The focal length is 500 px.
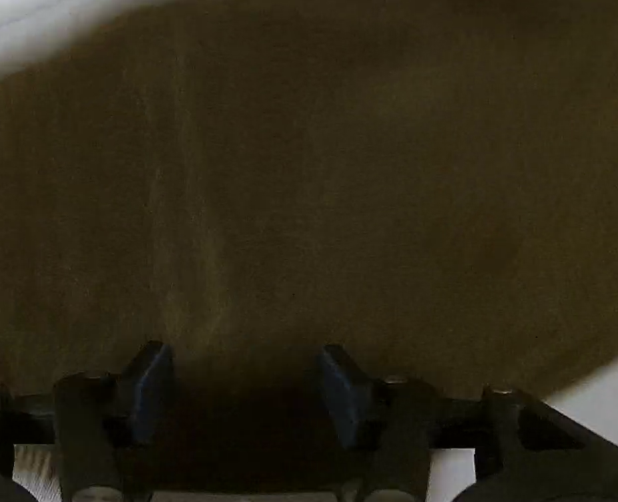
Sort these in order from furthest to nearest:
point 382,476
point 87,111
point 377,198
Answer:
point 377,198
point 87,111
point 382,476

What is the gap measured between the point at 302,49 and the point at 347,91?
0.083 feet

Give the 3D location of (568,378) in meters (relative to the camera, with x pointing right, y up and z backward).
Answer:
(0.120, -0.058, -0.202)

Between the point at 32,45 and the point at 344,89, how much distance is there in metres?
0.160

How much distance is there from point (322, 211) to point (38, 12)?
0.615 ft

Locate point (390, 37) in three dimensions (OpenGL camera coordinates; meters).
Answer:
(0.038, 0.094, -0.206)

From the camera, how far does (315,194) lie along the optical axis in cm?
18.8

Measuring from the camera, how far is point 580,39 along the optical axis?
232 millimetres

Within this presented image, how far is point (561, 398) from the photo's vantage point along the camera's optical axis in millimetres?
201

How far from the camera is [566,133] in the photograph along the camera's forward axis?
21.7 cm

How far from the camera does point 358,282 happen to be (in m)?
0.186

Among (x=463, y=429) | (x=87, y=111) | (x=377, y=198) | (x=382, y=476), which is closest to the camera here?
(x=382, y=476)

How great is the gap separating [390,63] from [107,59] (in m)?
0.117

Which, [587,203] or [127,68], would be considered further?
[587,203]

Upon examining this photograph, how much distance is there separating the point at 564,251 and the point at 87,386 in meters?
0.199

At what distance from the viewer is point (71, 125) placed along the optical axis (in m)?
0.162

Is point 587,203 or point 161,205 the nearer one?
point 161,205

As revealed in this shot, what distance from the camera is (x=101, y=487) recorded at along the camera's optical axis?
61 millimetres

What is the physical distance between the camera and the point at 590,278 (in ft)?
0.683

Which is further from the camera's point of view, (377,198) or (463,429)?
(377,198)

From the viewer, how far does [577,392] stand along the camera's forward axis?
0.672ft

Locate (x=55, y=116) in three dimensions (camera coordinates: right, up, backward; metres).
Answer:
(-0.091, 0.049, -0.159)

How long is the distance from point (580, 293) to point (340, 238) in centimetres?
11.9
